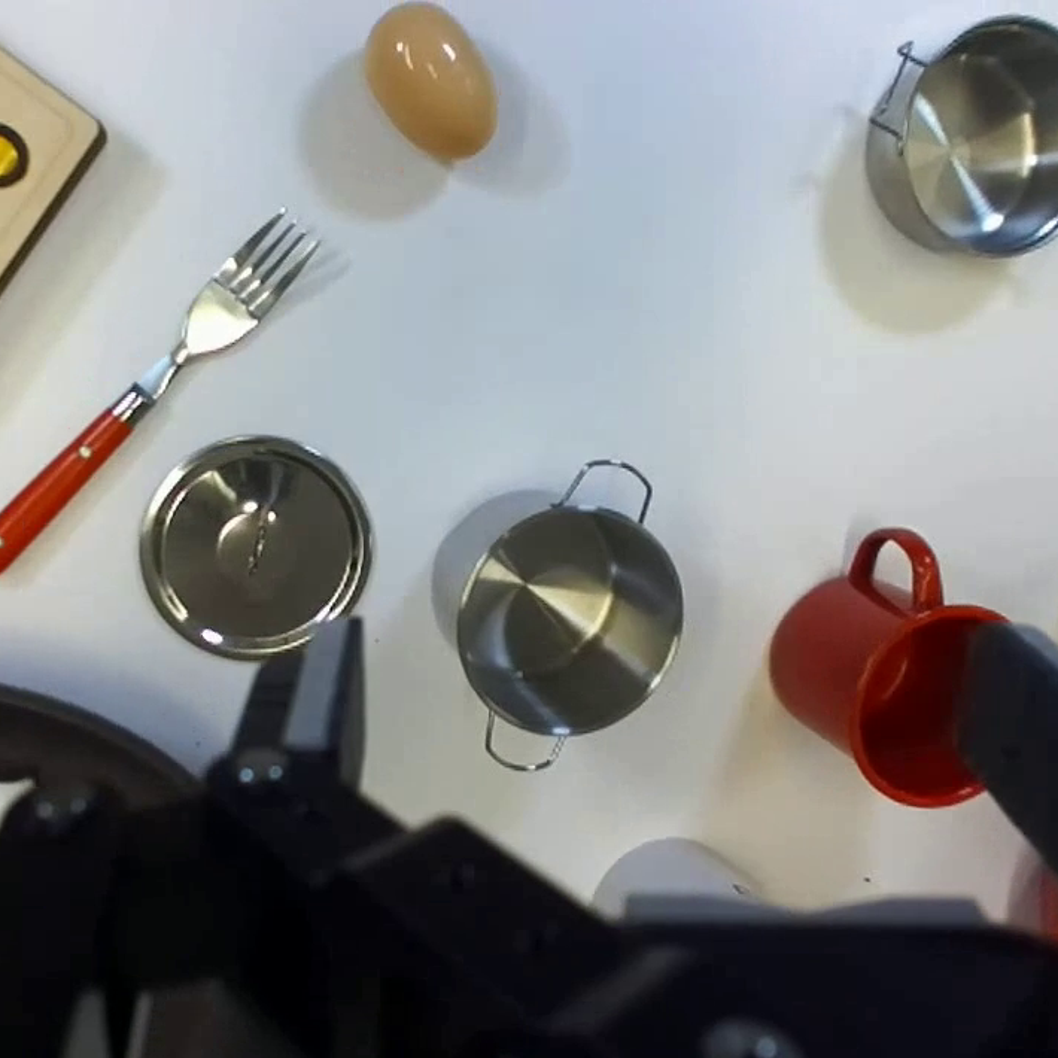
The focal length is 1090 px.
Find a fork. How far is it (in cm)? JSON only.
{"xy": [243, 292], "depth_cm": 45.5}
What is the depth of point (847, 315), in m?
0.51
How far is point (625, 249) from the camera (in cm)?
48.4
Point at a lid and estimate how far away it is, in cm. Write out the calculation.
Location: (255, 531)
Edges: (160, 610), (347, 481)
Apparent span = √((347 - 160)² + (610 - 481)²) = 227 px
Actual span ≈ 9.8 cm
Distance = focal length × actual span / apparent span = 1090 × 9.8 / 227 = 47.1 cm
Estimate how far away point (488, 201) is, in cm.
47.0
